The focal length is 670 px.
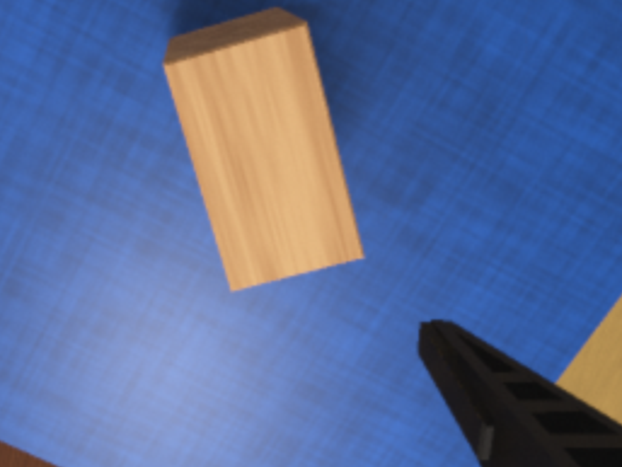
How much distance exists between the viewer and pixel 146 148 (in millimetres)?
340

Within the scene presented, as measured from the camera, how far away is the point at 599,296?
0.42m

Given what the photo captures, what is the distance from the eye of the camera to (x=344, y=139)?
0.36 meters

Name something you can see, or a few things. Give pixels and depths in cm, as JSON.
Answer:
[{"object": "block", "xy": [262, 146], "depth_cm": 26.0}]

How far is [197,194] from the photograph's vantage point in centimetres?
35.5

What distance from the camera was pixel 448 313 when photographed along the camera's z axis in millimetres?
408
